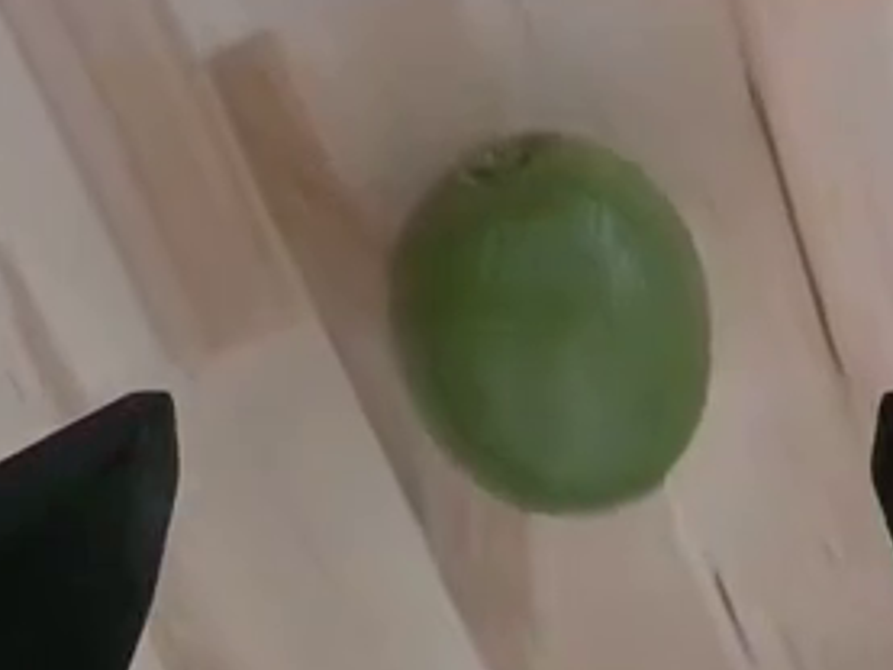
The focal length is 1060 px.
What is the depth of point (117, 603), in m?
0.09
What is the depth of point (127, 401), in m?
0.10
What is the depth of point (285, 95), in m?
0.18
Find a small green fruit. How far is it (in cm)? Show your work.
Pixel: (546, 265)
Endpoints: (408, 368), (701, 280)
Apparent span = sqrt((701 - 408)^2 + (368 - 280)^2) = 306 px
True span: about 4.4 cm
Distance from the camera = focal length * true span / apparent span = 1060 * 4.4 / 306 = 15.2 cm
